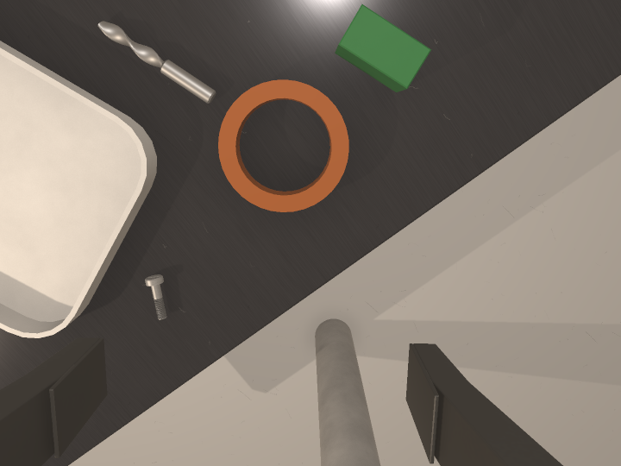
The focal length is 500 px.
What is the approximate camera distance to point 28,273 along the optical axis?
17.26 inches

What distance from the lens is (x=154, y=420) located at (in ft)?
4.188

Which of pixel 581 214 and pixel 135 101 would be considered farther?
pixel 581 214

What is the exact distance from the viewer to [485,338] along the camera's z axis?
1.238m

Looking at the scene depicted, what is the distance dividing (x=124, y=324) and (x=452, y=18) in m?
0.382

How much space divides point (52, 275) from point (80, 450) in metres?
0.175

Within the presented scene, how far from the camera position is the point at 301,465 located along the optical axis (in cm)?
130.9

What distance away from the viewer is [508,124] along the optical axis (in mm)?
419

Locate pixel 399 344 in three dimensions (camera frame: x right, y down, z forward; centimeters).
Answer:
(22.1, 27.6, 123.9)

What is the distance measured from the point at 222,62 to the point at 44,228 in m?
0.207

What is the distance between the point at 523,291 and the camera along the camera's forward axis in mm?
1213

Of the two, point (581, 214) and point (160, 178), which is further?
point (581, 214)

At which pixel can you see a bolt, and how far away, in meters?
(157, 293), 0.435 meters

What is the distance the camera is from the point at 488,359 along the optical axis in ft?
4.102

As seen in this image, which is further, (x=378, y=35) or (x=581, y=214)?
(x=581, y=214)

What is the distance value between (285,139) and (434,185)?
0.435 ft

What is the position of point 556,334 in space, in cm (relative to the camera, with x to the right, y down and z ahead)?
(60.8, 25.0, 123.8)

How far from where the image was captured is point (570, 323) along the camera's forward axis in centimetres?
123.2

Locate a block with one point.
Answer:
[382, 50]
